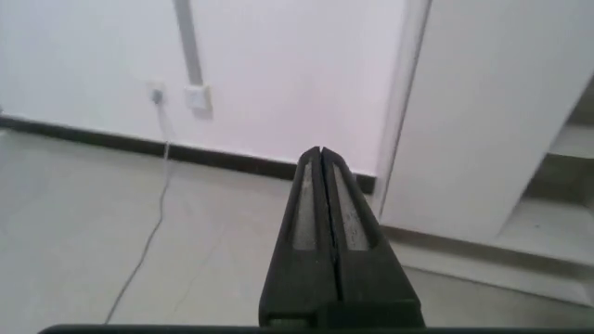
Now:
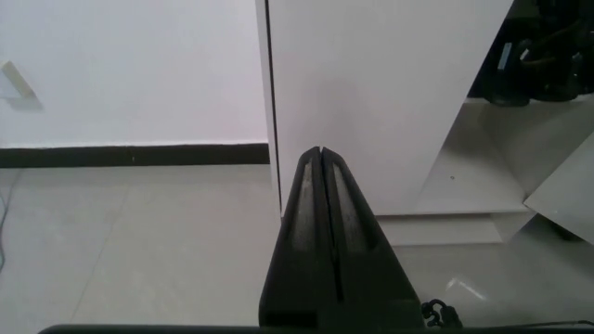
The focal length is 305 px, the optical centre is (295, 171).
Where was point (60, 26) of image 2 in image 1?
[251, 67]
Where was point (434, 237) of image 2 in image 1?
[514, 284]
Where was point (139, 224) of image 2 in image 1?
[258, 216]
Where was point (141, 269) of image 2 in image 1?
[256, 248]
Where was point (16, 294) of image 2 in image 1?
[168, 243]
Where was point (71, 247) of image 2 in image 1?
[208, 221]
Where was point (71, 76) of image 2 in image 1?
[243, 100]
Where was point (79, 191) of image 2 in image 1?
[217, 184]
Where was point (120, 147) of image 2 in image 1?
[254, 157]
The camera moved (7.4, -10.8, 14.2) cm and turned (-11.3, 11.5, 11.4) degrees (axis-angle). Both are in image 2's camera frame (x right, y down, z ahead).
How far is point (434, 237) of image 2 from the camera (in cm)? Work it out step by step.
Match in image 1: (514, 284)
Lens distortion: small
Corrected for the turn = (514, 284) rotated by (11.3, -11.5, -11.4) degrees = (436, 178)
Shift in y = 178 - 237 = -59 px
Pixels from centre = 178 - 171 = 7 px
Depth = (focal length * move down - pixels from centre * move ahead) / shift = (305 * (-10.8) - 7 * 14.2) / (-59) = (-3294 - 99.4) / (-59) = -3393.4 / (-59) = 57.5 cm
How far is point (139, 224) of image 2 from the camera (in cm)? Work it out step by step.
Match in image 1: (258, 216)
Lens distortion: small
Corrected for the turn = (258, 216) rotated by (11.3, -11.5, -11.4) degrees = (199, 169)
Shift in x = 199 - 139 = 60 px
Pixels from centre = 199 - 295 = -96 px
Depth = (focal length * move right - pixels from centre * move ahead) / shift = (305 * 7.4 - (-96) * 14.2) / 60 = (2257 - (-1363.2)) / 60 = 3620.2 / 60 = 60.3 cm
